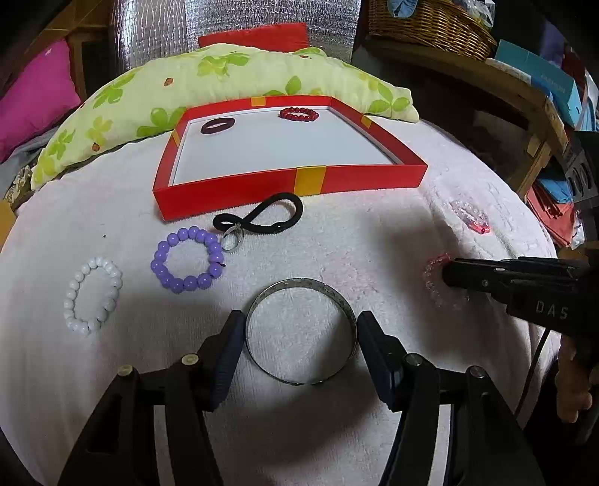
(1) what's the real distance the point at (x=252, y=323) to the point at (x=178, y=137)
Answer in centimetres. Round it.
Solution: 26cm.
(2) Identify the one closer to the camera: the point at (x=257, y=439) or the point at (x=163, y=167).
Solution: The point at (x=257, y=439).
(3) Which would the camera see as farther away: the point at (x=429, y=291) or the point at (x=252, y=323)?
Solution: The point at (x=429, y=291).
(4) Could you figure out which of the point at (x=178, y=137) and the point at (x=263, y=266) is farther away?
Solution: The point at (x=178, y=137).
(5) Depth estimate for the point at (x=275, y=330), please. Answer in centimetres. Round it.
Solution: 12cm.
